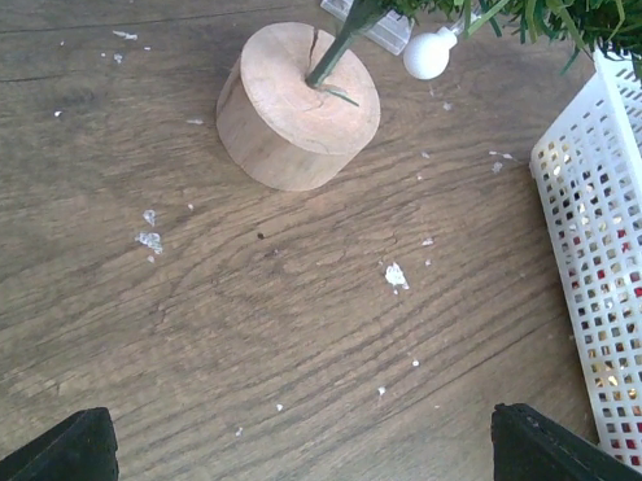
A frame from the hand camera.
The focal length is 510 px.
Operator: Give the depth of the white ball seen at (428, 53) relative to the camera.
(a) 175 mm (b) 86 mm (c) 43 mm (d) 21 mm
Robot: (a)
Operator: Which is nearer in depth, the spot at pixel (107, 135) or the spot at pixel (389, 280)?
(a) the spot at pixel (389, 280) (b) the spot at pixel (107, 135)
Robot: (b)
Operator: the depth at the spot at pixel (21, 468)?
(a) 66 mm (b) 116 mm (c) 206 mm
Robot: (a)
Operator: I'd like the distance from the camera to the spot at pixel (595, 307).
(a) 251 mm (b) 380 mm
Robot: (b)
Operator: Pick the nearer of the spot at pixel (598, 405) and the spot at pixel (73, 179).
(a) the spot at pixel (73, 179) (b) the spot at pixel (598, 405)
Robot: (a)
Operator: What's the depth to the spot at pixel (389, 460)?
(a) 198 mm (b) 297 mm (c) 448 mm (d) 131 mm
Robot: (b)
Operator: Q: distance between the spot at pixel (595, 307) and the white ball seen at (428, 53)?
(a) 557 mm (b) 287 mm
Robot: (b)
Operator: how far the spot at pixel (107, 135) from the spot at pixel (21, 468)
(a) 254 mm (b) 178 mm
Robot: (a)
